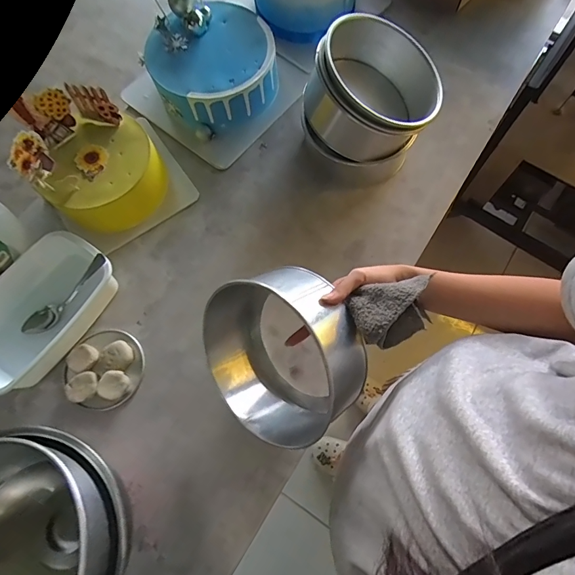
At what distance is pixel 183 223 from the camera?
2.196ft

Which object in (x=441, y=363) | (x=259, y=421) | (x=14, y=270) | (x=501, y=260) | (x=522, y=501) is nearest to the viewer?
(x=522, y=501)

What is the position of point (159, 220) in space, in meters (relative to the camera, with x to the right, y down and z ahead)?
(-0.211, -0.114, 0.677)

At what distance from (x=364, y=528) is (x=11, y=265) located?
610mm

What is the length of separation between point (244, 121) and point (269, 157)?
8.4cm

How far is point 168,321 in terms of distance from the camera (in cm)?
61.7

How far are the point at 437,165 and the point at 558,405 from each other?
54.6cm

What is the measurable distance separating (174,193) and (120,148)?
0.345ft

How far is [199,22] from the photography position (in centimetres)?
66.3

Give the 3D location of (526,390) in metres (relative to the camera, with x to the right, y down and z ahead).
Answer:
(0.174, 0.074, 0.274)

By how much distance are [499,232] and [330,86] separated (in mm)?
979

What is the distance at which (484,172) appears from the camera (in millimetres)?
1041

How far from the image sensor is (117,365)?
23.47 inches

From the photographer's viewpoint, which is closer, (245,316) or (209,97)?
(245,316)

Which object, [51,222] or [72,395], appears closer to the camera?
[72,395]

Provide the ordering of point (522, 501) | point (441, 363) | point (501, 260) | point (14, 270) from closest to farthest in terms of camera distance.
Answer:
point (522, 501)
point (441, 363)
point (14, 270)
point (501, 260)

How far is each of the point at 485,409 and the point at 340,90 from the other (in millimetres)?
422

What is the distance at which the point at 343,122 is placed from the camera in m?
0.54

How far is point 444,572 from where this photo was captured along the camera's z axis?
0.24 m

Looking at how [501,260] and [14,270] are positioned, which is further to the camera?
[501,260]

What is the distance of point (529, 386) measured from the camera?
0.28 m

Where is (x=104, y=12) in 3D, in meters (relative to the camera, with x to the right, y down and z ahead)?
(-0.800, -1.221, 1.784)

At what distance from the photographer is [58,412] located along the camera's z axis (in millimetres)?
585
